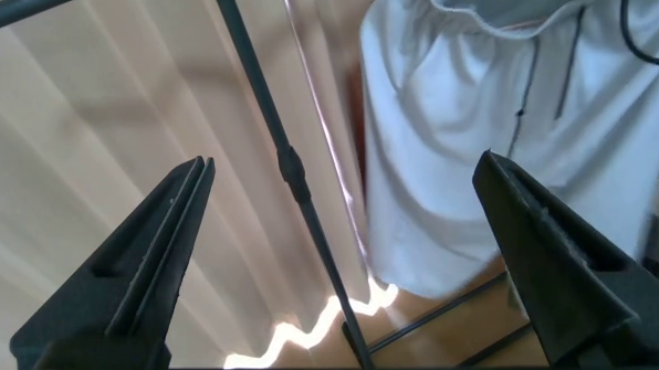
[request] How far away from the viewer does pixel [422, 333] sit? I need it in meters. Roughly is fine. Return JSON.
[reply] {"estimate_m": 1.08}
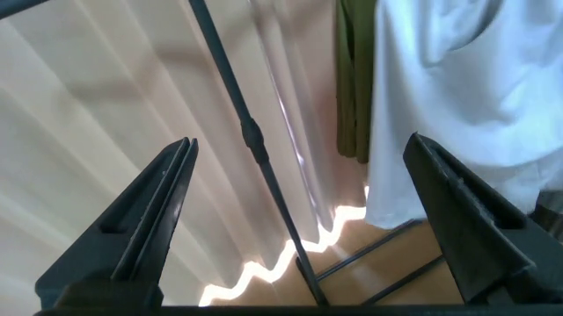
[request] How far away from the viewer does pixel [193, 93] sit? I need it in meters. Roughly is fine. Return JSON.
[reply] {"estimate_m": 0.59}
